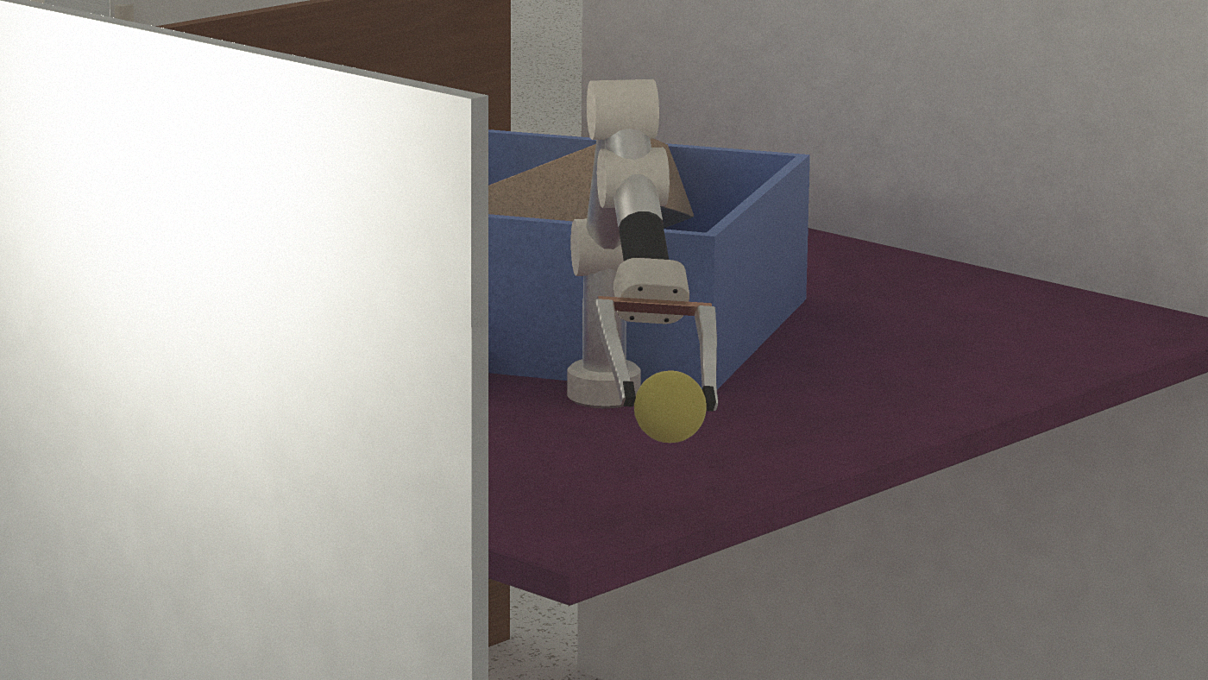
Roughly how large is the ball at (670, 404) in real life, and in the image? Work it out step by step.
Actual size ≈ 6.5 cm
Edges: (670, 371), (670, 442)
Apparent size = 442 - 371 = 71 px
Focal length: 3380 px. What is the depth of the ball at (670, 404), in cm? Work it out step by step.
Depth = focal length * actual size / apparent size = 3380 * 6.5 / 71 = 309.4 cm
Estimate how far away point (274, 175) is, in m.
2.948
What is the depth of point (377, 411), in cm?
291.7
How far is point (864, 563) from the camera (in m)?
4.251
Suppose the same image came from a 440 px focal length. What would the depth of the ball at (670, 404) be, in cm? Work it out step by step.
Depth = focal length * actual size / apparent size = 440 * 6.5 / 71 = 40.3 cm
